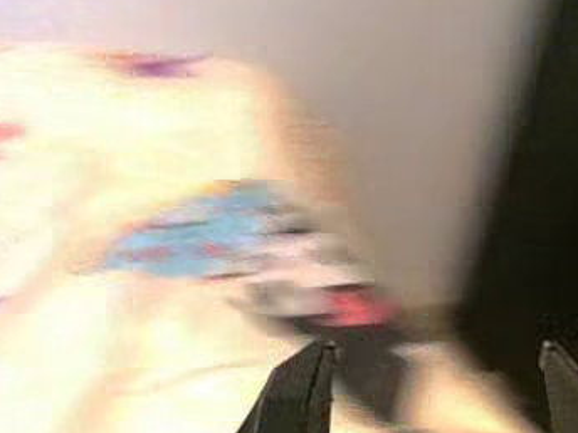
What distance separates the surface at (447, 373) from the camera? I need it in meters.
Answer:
I'd say 0.38 m.
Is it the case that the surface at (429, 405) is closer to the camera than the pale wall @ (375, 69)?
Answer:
yes
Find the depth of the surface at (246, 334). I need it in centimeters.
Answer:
Close to 40 cm.
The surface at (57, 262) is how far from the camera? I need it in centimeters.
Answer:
Close to 45 cm.
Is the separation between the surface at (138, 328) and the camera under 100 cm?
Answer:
yes
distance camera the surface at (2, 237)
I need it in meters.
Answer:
It's about 0.46 m away.
